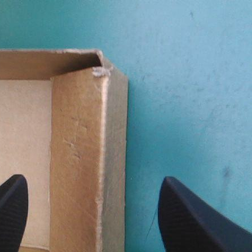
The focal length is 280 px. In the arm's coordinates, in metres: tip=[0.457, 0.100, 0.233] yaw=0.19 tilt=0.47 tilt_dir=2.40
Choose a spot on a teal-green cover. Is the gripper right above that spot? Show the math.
Teal-green cover: pixel (192, 85)
Spot straight below the gripper: (136, 158)
Gap right in the picture ≈ 0.048 m
Gap up in the picture ≈ 0.069 m
Picture right, in the arm's axes = (cos(yaw), sin(yaw)) = (cos(0.19), sin(0.19)) = (0.982, 0.189)
Picture up, in the arm's axes = (-sin(yaw), cos(yaw)) = (-0.189, 0.982)
Move = gap right * picture right + gap up * picture up = 0.048 * (0.982, 0.189) + 0.069 * (-0.189, 0.982) = (0.034, 0.077) m
Goal = tip + move = (0.457, 0.100) + (0.034, 0.077) = (0.491, 0.177) m
Distance to move = sqrt(0.034^2 + 0.077^2) = 0.084 m
Lined up (within 0.02 m)? 0.084 >= 0.02, so no
